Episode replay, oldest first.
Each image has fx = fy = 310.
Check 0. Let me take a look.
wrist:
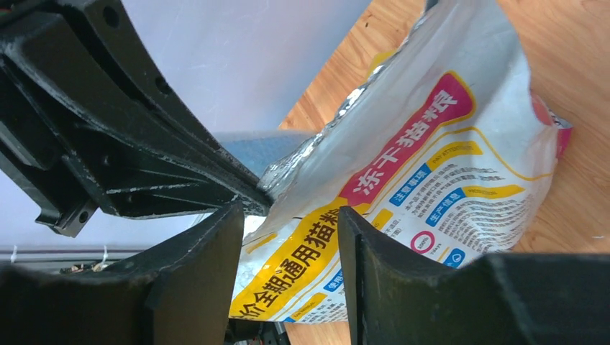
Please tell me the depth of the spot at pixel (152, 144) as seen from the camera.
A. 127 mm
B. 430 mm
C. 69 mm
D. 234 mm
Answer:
A
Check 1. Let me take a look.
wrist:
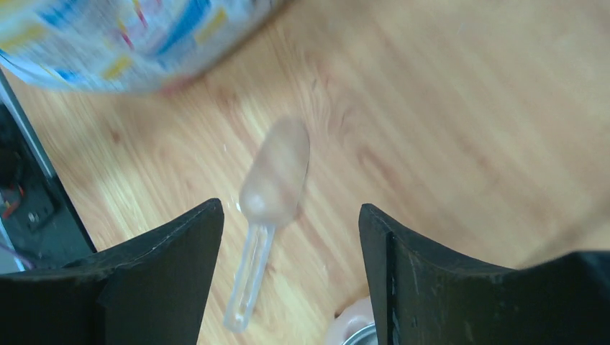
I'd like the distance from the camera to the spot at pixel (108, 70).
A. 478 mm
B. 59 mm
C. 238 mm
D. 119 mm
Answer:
C
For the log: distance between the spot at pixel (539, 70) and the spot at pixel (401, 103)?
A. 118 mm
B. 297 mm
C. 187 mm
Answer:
A
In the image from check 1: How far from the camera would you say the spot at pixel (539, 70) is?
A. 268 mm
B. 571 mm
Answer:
A
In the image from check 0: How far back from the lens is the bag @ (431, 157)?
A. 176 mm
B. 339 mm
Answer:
A
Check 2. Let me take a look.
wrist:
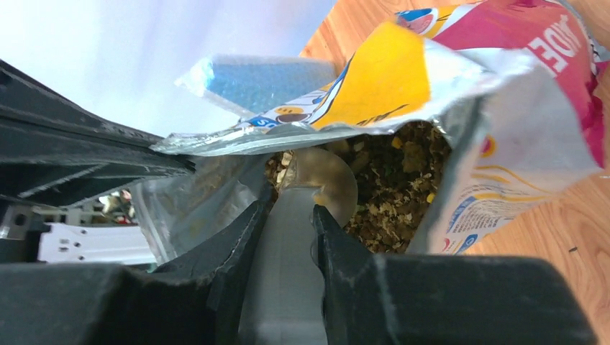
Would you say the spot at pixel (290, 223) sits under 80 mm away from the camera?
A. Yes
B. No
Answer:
B
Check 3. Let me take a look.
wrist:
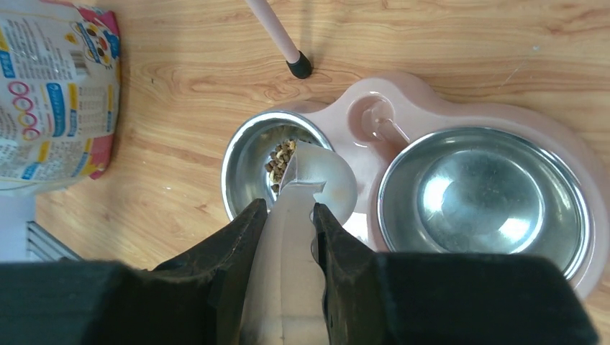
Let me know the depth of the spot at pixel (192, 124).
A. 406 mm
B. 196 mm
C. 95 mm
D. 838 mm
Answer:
A
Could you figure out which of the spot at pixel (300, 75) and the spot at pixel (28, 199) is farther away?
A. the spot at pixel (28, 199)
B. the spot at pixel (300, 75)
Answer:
A
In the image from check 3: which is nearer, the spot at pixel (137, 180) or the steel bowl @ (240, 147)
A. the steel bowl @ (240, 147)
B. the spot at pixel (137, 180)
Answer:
A
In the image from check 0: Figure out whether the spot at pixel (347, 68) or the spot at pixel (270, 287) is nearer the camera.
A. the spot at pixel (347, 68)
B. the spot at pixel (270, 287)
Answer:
B
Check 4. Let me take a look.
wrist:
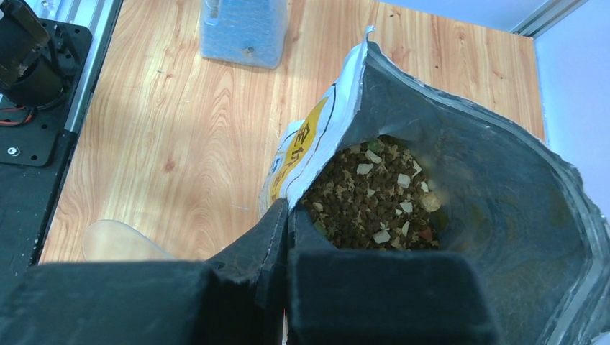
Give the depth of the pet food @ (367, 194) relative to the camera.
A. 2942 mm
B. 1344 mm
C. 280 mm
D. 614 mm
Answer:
C
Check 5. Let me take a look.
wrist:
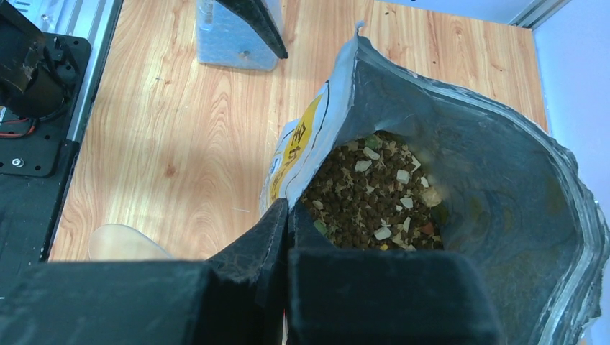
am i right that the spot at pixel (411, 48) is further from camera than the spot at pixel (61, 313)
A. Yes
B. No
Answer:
A
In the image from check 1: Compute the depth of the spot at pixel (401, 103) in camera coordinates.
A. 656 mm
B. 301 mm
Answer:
B
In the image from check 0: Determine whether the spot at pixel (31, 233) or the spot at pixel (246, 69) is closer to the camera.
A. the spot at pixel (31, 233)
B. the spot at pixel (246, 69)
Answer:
B
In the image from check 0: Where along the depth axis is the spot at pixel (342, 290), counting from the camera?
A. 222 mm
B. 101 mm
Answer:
A
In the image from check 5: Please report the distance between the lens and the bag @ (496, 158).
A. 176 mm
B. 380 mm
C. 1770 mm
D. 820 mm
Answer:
A
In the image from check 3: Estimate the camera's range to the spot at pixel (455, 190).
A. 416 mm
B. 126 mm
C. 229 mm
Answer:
C
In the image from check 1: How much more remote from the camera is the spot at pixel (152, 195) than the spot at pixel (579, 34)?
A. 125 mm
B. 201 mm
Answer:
A
